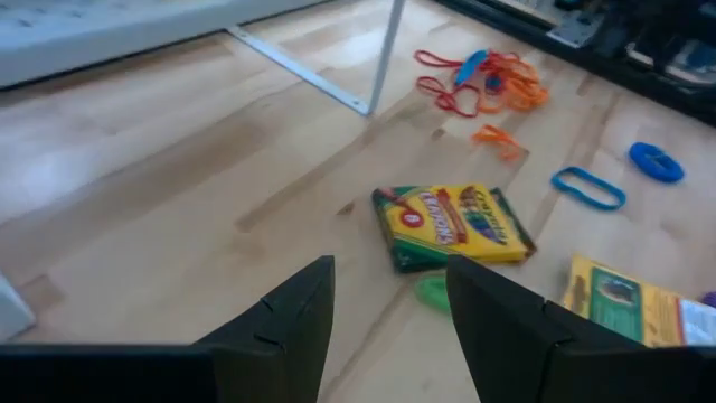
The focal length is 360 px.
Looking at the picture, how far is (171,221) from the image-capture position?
9.50 inches

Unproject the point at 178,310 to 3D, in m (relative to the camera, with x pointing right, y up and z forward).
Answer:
(-0.103, -0.060, 0.204)

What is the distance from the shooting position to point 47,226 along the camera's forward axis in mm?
223

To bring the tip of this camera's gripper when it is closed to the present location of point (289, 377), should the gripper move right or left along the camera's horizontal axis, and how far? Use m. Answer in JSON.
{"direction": "left", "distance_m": 0.022}

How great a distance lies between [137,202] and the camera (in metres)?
0.247

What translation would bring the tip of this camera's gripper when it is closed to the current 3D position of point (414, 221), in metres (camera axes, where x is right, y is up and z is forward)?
(0.028, 0.007, 0.152)

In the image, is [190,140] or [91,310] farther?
[190,140]

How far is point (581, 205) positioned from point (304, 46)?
346mm

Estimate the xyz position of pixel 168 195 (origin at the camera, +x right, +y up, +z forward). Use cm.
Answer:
(-13.6, 0.7, 25.5)

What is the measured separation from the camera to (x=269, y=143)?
308mm

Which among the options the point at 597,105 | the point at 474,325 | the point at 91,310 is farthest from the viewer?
the point at 597,105

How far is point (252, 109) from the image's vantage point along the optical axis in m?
0.336

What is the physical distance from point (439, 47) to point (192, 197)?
0.395m

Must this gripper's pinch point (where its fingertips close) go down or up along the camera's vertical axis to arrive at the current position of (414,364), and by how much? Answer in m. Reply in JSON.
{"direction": "down", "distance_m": 0.072}

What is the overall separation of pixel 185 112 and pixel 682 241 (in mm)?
455

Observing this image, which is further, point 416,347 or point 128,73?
point 128,73

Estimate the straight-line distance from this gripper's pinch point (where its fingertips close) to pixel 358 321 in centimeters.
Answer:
12.1

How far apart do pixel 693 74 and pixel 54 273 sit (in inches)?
31.70

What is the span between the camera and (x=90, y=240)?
0.728ft

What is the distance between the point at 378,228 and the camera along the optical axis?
0.879 feet

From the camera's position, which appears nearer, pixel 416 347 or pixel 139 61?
pixel 416 347

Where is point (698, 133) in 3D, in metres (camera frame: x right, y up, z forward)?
(0.437, 0.092, 0.464)

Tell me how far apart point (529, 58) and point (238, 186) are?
47.2 centimetres

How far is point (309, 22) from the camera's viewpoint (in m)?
0.479

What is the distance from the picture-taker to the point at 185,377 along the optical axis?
3.5cm

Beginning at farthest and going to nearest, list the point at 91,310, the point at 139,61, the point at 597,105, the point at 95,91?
the point at 597,105 > the point at 139,61 > the point at 95,91 > the point at 91,310

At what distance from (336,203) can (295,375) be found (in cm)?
21.6
